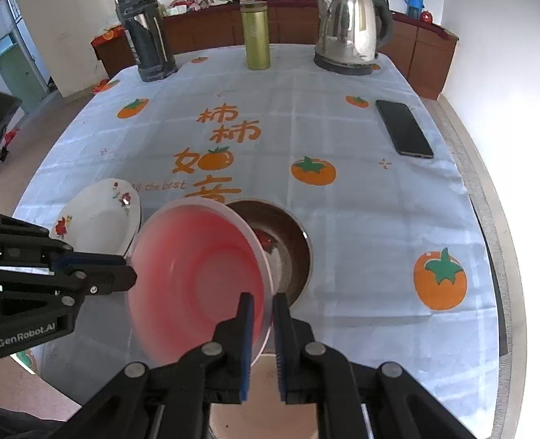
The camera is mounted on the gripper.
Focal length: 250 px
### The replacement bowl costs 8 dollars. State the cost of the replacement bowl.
The replacement bowl costs 8 dollars.

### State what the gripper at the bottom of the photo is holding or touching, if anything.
The gripper is holding the rim of a pink bowl.

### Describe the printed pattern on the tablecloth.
Orange fruits with green leaves and orange characters

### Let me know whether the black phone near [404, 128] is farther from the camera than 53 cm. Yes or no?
no

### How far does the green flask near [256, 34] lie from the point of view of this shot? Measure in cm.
about 47.0 cm

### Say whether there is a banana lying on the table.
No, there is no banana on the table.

